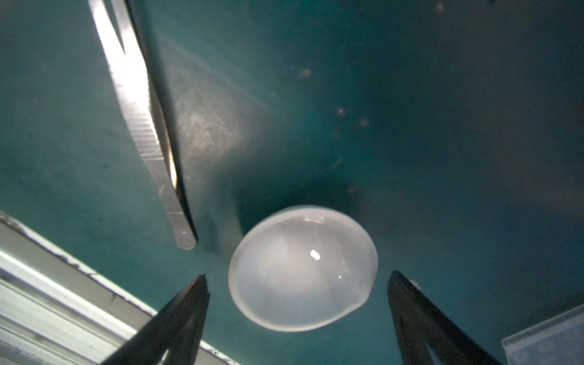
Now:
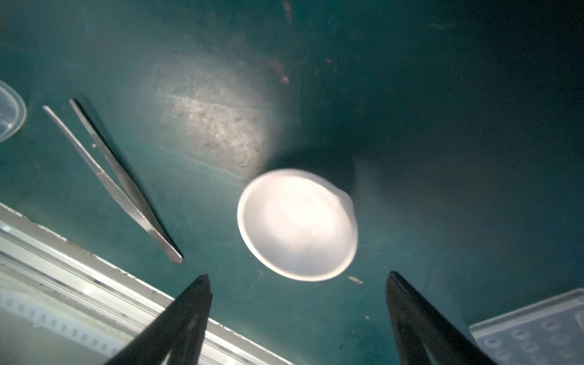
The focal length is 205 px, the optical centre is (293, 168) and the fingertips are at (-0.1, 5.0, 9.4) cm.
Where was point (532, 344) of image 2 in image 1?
[549, 357]
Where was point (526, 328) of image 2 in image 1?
[552, 340]
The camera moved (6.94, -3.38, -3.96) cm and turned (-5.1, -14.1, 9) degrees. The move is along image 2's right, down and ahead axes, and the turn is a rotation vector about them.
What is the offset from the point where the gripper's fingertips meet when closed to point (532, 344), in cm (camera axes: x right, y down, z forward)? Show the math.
Match in image 1: (549, 357)
Lens distortion: small
Without the rotation = (549, 357) rotated by (5.1, 14.1, -9) degrees = (745, 345)
Parallax in x = 745 - 532 = 213 px
Pixels from centre = 745 - 293 = 452 px
Depth = (focal length · move right - pixels from centre · move ahead) / parallax = (205 · 6.94 - 452 · (-3.96)) / 213 = (1422.7 - (-1789.92)) / 213 = 3212.62 / 213 = 15.1 cm
Right of the camera ≈ 17.5 cm
Down from the camera ≈ 12.3 cm
Offset = (right, down, depth) - fingertips = (17.5, 12.3, 15.1) - (-0.1, 5.0, 9.4) = (17.6, 7.3, 5.7) cm
Would the fingertips close on that exact spot? no
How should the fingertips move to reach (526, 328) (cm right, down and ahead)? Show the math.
Match in image 1: (552, 340)
Lens distortion: small
Without the rotation = (552, 340) rotated by (5.1, 14.1, -9) degrees = (751, 323)
Parallax in x = 751 - 526 = 225 px
Pixels from centre = 751 - 293 = 458 px
Depth = (focal length · move right - pixels from centre · move ahead) / parallax = (205 · 6.94 - 458 · (-3.96)) / 225 = (1422.7 - (-1813.68)) / 225 = 3236.38 / 225 = 14.4 cm
Right of the camera ≈ 16.4 cm
Down from the camera ≈ 10.6 cm
Offset = (right, down, depth) - fingertips = (16.4, 10.6, 14.4) - (-0.1, 5.0, 9.4) = (16.5, 5.6, 5.0) cm
Would the fingertips close on that exact spot? no
